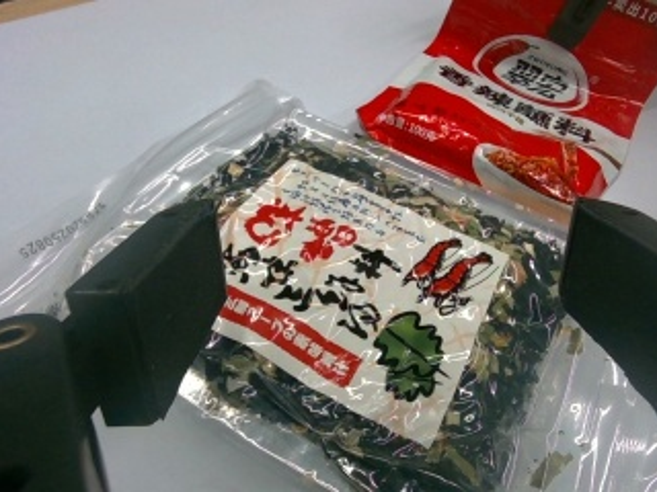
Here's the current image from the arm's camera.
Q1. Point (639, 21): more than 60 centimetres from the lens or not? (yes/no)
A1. No.

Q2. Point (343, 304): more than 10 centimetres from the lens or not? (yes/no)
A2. Yes.

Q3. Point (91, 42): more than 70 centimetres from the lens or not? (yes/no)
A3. No.

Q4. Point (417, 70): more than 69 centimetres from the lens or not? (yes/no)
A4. No.

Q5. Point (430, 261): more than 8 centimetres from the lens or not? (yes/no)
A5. Yes.

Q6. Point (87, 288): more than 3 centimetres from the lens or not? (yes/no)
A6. Yes.

